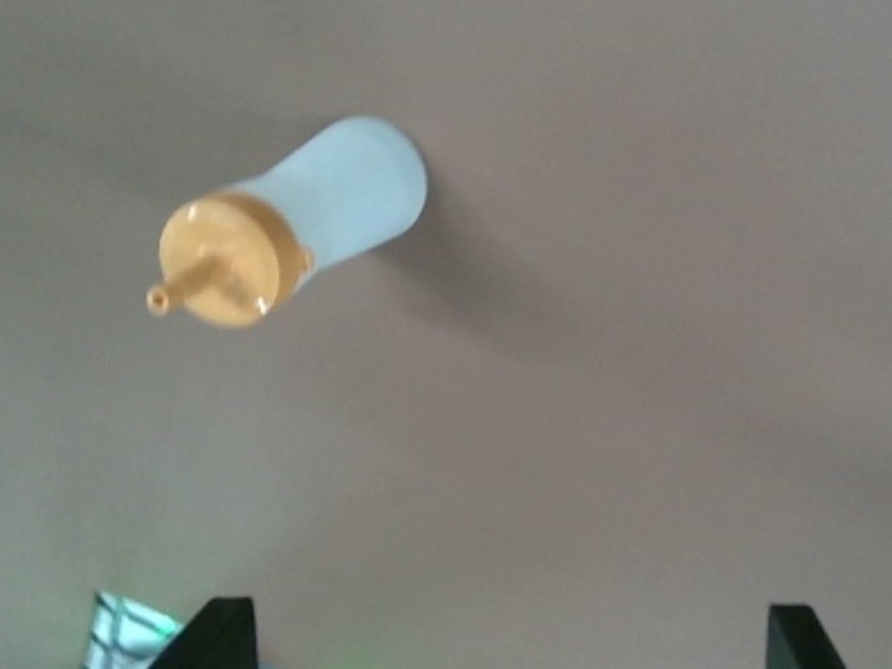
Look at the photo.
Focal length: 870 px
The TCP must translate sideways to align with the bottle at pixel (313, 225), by 10.1cm left.
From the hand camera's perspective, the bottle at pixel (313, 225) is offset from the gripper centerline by 6.9cm up.
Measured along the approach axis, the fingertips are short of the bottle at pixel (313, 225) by 22.3cm.
